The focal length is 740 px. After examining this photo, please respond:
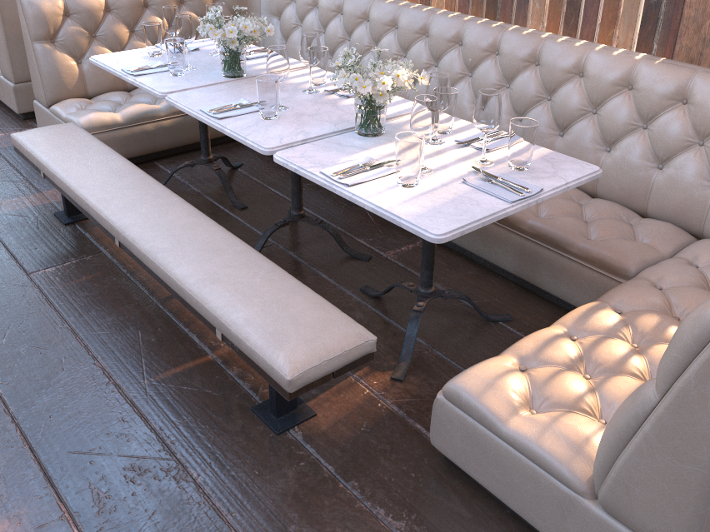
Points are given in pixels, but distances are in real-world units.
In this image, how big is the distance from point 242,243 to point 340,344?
66 centimetres

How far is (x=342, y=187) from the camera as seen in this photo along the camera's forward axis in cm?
225

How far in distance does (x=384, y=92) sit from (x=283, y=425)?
115cm

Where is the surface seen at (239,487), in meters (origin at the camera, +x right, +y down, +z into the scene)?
(-0.32, 0.62, 2.10)

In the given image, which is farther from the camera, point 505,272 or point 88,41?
point 88,41

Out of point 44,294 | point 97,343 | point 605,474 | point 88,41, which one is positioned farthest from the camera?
point 88,41

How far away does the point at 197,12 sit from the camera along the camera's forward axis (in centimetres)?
458

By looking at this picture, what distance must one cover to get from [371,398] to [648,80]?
1693mm

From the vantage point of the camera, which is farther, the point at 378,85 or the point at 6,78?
the point at 6,78

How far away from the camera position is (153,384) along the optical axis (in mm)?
2477

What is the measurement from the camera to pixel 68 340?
268cm

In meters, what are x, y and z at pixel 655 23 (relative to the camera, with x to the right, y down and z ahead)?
(1.26, -1.01, 3.05)

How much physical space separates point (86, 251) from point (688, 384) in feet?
8.54

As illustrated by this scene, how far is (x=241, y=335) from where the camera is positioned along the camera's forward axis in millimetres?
2074

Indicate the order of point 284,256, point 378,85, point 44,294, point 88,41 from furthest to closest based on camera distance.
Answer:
1. point 88,41
2. point 284,256
3. point 44,294
4. point 378,85

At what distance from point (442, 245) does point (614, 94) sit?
3.20 feet

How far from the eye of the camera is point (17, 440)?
224cm

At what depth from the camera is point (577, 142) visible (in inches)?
124

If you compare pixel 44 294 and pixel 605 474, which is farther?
pixel 44 294

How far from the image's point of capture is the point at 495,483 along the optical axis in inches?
78.3

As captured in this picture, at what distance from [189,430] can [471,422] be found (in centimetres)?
88

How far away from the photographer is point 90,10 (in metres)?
4.16

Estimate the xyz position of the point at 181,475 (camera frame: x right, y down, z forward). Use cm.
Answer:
(-50, 60, 213)
